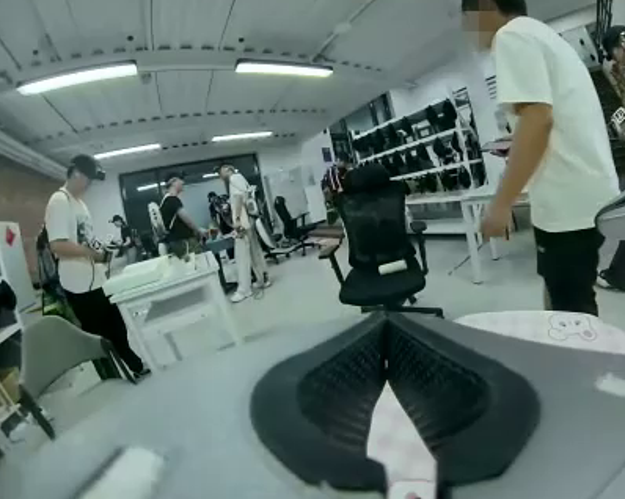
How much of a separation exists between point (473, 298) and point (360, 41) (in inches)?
129.70

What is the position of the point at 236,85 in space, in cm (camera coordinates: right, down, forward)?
(-130.7, -240.7, 313.6)

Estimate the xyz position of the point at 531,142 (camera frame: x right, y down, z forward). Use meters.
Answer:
(0.524, -0.245, 0.371)

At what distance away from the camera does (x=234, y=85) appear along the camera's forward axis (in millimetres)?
3134

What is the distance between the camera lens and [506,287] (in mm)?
1469

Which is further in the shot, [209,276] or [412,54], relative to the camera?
[412,54]

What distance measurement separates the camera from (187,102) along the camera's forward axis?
10.942 feet

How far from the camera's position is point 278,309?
2.580 metres

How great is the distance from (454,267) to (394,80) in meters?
3.302

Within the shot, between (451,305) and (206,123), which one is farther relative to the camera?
(206,123)

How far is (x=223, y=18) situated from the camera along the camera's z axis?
1.656 m

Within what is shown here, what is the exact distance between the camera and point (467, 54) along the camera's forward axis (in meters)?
1.953

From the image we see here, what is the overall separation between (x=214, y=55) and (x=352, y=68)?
6.822 feet

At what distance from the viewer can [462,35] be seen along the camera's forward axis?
1.873 meters

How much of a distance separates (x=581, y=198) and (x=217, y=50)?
11.056 ft

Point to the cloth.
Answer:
[401,446]

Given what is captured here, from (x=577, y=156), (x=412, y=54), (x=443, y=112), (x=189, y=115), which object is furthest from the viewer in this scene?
(x=189, y=115)

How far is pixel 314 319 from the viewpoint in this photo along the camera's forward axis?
7.148 feet
